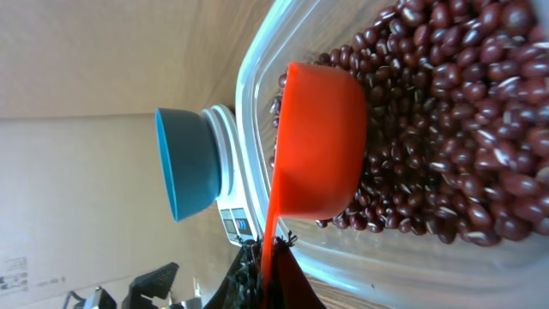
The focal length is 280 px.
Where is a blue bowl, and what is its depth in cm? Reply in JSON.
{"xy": [190, 155], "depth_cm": 34.1}
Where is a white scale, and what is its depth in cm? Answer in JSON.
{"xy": [238, 218], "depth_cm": 39.8}
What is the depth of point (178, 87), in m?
0.84
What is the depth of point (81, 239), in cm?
95.3
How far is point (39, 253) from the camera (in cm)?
89.6
